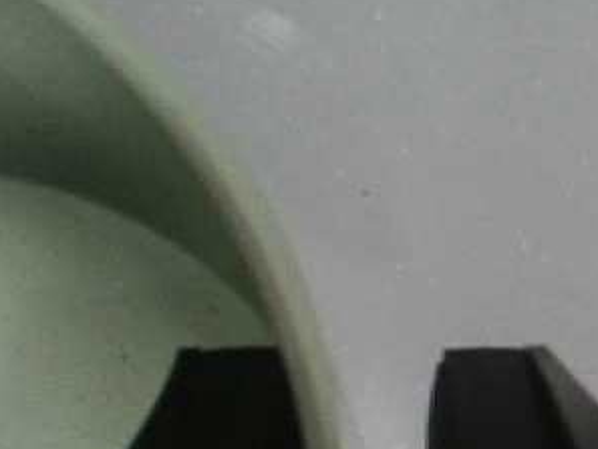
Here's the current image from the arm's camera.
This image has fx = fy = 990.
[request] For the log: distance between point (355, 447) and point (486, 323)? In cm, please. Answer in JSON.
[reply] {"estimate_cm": 2.9}
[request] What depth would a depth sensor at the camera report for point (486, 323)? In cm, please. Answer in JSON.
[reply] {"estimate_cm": 15.3}
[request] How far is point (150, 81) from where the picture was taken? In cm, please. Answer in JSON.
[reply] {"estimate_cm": 15.6}
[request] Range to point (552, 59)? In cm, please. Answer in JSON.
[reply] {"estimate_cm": 14.5}
